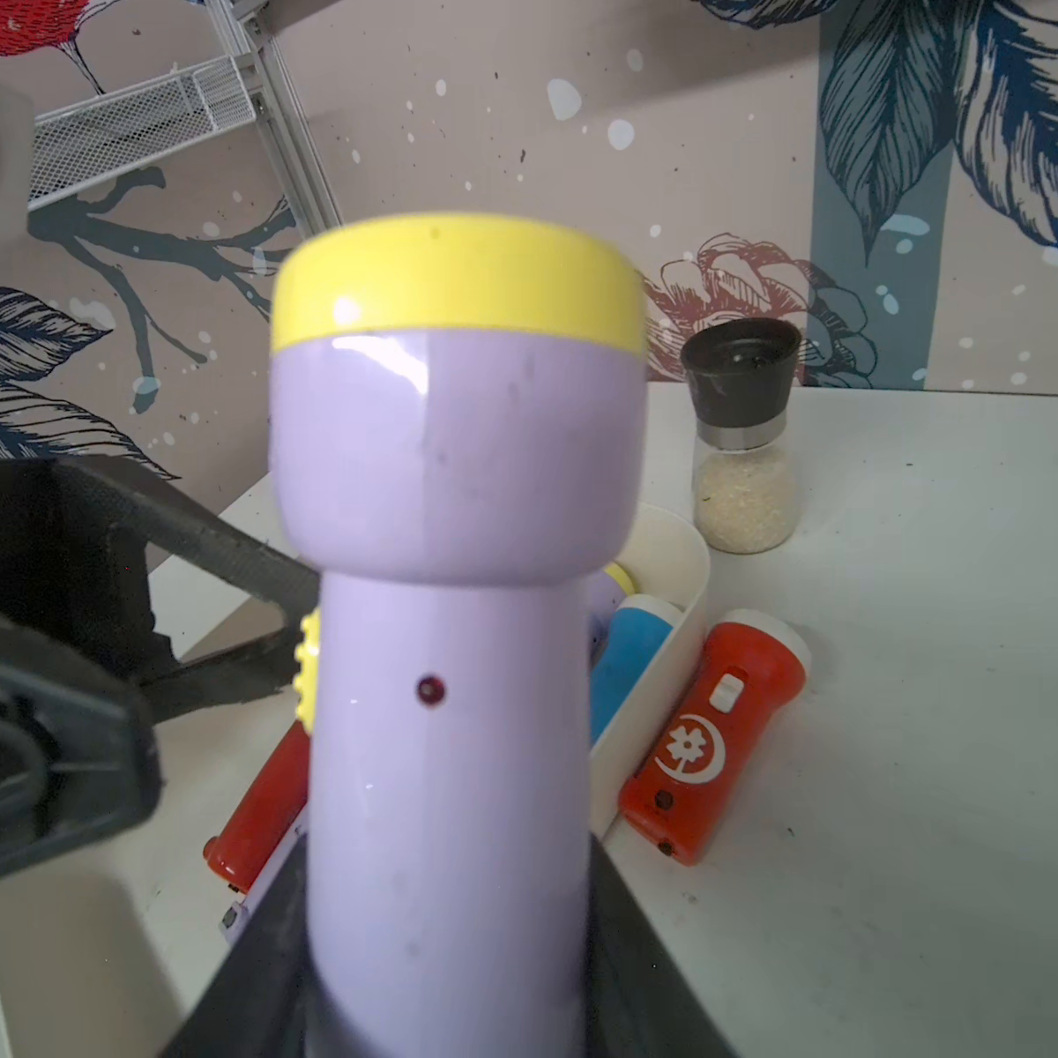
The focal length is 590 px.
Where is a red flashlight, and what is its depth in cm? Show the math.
Location: (753, 674)
Endpoints: (648, 839), (779, 621)
Size in pixels = √((779 - 648)² + (839 - 621)²) = 254 px
Physical size ≈ 11.8 cm
Depth = focal length · physical size / size in pixels = 590 · 11.8 / 254 = 27.4 cm
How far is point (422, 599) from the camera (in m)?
0.06
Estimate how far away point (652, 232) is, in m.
0.55
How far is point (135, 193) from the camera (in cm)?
61.9
